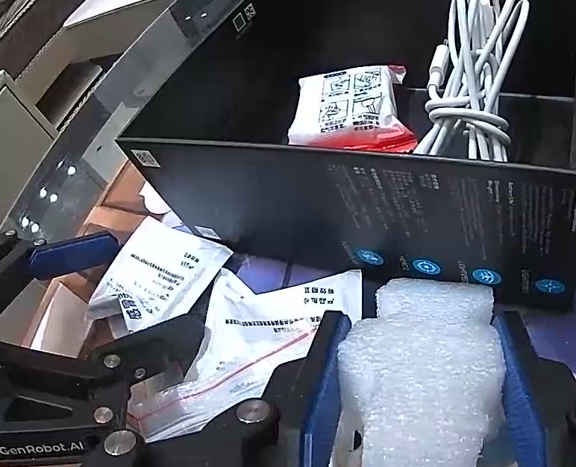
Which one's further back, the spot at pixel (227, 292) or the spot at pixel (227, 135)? the spot at pixel (227, 135)
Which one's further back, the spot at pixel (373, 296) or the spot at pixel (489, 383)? the spot at pixel (373, 296)
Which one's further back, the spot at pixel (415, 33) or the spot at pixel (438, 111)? the spot at pixel (415, 33)
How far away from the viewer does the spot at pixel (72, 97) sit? around 162.7 centimetres
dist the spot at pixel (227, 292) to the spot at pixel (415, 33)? around 14.7 centimetres
